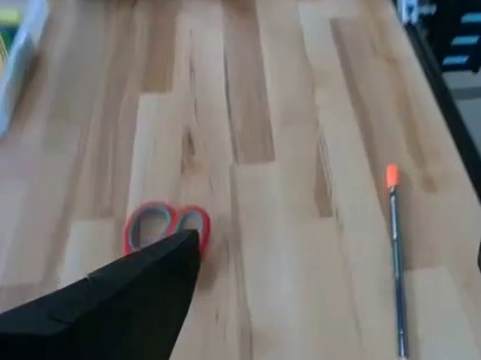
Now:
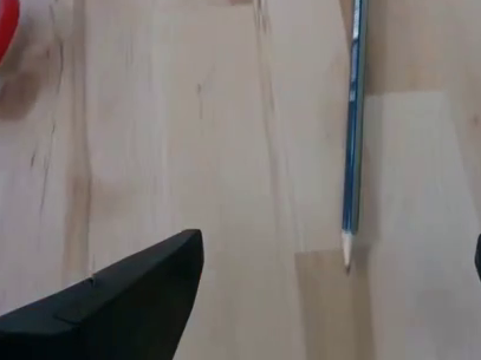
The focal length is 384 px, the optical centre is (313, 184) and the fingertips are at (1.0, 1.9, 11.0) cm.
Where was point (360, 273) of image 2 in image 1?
out of view
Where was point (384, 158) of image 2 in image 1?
[418, 311]
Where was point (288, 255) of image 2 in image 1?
out of view
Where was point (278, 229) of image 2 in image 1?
[362, 356]
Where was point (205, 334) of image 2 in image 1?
out of view
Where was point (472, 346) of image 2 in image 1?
out of view
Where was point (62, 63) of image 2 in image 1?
[228, 255]
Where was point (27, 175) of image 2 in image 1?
[214, 326]
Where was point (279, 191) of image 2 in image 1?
[360, 333]
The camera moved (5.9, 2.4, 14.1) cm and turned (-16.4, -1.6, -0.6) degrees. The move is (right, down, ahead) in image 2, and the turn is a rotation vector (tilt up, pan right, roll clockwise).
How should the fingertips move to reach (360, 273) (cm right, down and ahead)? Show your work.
Same point in image 1: out of view, so can't triangulate
Depth by eye ~ 16.5 cm
Right of the camera = (x - centre x) * depth / focal length = (360 - 313) * 16.5 / 384 = 2.0 cm
Down from the camera = (y - centre y) * depth / focal length = (273 - 184) * 16.5 / 384 = 3.8 cm
From the fingertips = (right, down, depth) - fingertips = (2.0, 3.8, 16.5) - (1.0, 1.9, 11.0) = (1.0, 1.9, 5.5) cm
Between the fingers? no
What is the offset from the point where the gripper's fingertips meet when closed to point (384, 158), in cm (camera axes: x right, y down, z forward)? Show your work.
Same point in image 1: (418, 311)
Lens distortion: small
With the camera's turn undone = (418, 311) rotated by (16.4, 1.6, 0.6) degrees = (423, 198)
Shift in y = 198 - 158 = 40 px
Pixels from centre = 198 - 184 = 14 px
Depth = (focal length * move down - pixels from centre * move ahead) / shift = (384 * 2.4 - 14 * 14.1) / 40 = (921.6 - 197.4) / 40 = 724.2 / 40 = 18.1 cm
Right of the camera = (x - centre x) * depth / focal length = (384 - 313) * 18.1 / 384 = 3.3 cm
Down from the camera = (y - centre y) * depth / focal length = (158 - 184) * 18.1 / 384 = -1.2 cm
From the fingertips = (right, down, depth) - fingertips = (3.3, -1.2, 18.1) - (1.0, 1.9, 11.0) = (2.3, -3.1, 7.1) cm
Between the fingers? no
